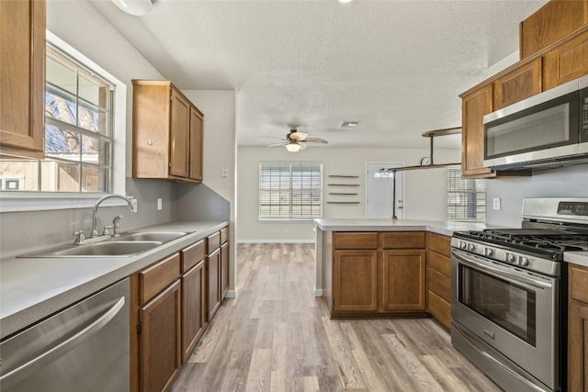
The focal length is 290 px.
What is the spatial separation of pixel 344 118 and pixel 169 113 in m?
3.11

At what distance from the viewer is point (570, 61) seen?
67.5 inches

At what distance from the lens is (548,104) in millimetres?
1754

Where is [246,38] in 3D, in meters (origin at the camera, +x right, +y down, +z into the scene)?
(-0.38, -1.28, 2.35)

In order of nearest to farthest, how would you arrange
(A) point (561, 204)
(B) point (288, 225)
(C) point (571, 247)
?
(C) point (571, 247) → (A) point (561, 204) → (B) point (288, 225)

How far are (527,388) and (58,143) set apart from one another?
10.1 feet

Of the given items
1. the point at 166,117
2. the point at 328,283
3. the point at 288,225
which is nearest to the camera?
the point at 166,117

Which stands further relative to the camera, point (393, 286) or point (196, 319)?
point (393, 286)

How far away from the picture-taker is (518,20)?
2.12 m

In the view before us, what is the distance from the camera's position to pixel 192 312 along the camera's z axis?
2.07m

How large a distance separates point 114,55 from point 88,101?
45 cm

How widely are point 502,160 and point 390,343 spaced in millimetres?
1648

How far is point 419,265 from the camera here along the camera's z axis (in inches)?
110

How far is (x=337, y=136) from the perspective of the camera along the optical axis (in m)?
6.25

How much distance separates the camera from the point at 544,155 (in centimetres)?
178

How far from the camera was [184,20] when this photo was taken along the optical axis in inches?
83.9

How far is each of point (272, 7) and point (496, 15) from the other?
5.19 ft

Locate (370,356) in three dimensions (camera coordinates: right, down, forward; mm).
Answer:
(568, 1190, 2143)

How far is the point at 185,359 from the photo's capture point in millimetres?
1925

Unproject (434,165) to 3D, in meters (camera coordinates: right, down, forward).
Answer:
(1.51, -0.33, 3.12)

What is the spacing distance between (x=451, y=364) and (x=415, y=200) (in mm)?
6246

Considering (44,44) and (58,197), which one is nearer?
(44,44)

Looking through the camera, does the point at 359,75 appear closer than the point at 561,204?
No
